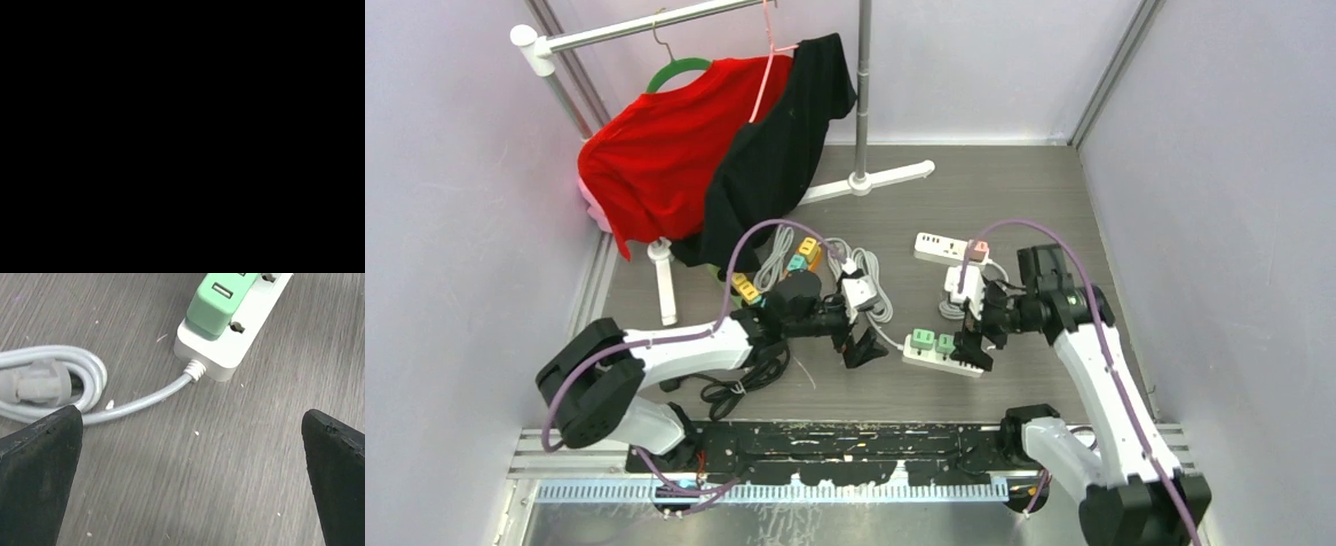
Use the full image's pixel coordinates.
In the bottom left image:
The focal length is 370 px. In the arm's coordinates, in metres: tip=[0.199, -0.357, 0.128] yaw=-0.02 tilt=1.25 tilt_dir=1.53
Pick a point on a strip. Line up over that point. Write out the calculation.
Strip: pixel (222, 354)
Going straight down, the gripper lands at: (180, 457)
Error right in the image ≈ 0.025 m
Error up in the image ≈ 0.064 m
Image right, in the arm's axes = (cos(yaw), sin(yaw)) = (cos(-0.02), sin(-0.02)) = (1.000, -0.020)
Image up, in the arm's axes = (-sin(yaw), cos(yaw)) = (0.020, 1.000)
Move = error right × image right + error up × image up = 0.025 × (1.000, -0.020) + 0.064 × (0.020, 1.000) = (0.026, 0.064) m
New position = tip + move = (0.199, -0.357) + (0.026, 0.064) = (0.225, -0.293) m
Distance to move = √(0.026² + 0.064²) = 0.069 m
Lined up already (within 0.02 m)? 0.069 ≥ 0.02, so no
